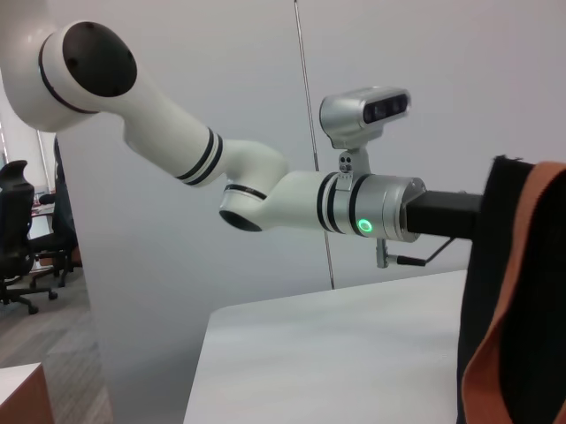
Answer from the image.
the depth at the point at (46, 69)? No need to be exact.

17 inches

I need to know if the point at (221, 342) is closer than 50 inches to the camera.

Yep

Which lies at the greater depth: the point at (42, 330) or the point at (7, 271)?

The point at (7, 271)

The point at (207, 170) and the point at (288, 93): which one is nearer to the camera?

The point at (207, 170)

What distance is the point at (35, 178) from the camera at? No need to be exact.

191 inches

